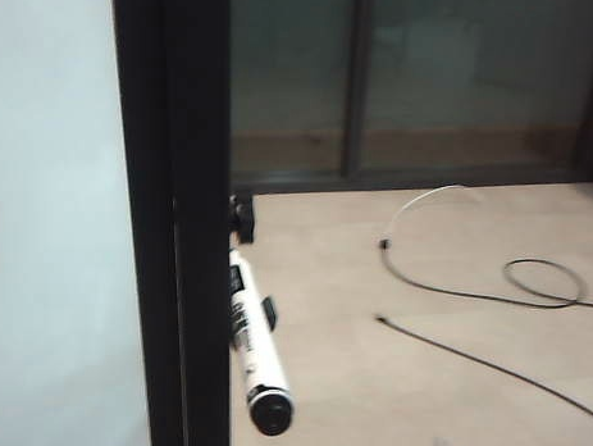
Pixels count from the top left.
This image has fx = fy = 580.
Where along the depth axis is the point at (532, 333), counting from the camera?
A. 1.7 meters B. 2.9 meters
A. 1.7 meters
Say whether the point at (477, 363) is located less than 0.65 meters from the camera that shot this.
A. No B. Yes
A. No
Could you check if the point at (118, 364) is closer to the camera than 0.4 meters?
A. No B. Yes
B. Yes
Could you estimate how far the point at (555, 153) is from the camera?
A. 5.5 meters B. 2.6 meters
B. 2.6 meters
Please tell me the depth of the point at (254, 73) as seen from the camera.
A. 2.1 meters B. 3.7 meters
A. 2.1 meters
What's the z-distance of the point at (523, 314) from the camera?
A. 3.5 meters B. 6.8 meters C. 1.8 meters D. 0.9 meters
C. 1.8 meters
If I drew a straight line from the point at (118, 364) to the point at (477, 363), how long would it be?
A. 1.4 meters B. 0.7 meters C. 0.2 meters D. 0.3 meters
A. 1.4 meters
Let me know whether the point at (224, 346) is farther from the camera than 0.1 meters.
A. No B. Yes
B. Yes
